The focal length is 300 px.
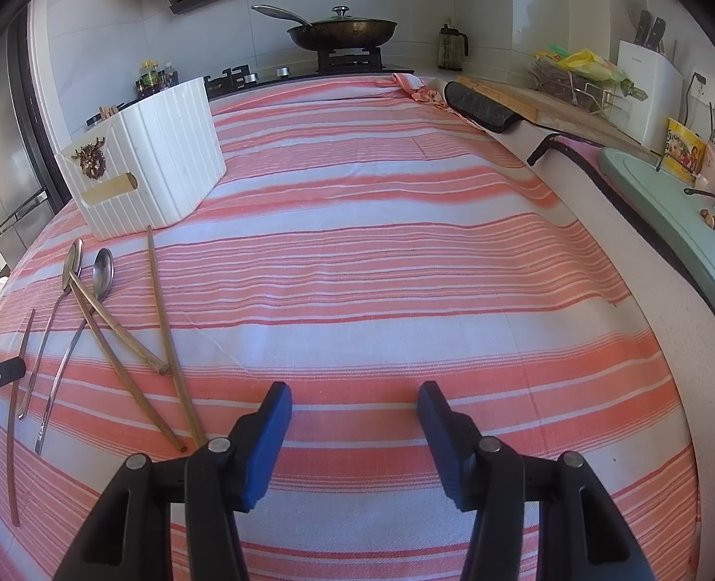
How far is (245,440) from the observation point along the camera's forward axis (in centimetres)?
7.4

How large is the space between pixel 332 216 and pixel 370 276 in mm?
71

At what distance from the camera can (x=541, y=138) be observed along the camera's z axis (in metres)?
0.220

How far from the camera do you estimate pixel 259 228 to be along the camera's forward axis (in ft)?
0.711

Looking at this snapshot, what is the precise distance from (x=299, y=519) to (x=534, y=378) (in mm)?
122

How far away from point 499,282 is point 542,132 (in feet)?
0.616

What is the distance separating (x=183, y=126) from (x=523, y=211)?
307 millimetres

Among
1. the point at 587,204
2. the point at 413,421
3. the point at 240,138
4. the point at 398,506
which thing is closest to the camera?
the point at 398,506

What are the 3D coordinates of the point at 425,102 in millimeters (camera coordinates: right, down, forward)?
(139, -383, 501)

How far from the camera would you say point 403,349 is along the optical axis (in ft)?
0.453

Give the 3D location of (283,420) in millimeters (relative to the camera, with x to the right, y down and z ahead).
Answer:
(-28, 48, 100)

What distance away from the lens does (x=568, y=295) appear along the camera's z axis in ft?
0.481

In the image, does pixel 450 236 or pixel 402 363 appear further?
pixel 450 236

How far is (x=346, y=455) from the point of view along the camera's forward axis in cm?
10.5

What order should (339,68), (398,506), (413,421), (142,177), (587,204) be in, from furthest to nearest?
(339,68) → (142,177) → (587,204) → (413,421) → (398,506)

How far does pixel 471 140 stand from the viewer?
0.328m

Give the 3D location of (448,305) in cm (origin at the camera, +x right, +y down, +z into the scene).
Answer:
(4.9, 0.8, 15.4)

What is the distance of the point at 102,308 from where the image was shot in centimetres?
16.4

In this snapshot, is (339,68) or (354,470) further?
(339,68)

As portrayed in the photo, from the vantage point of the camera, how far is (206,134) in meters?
0.254

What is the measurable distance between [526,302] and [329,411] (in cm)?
12.3

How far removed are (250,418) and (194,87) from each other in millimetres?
308

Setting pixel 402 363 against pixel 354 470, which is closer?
pixel 354 470
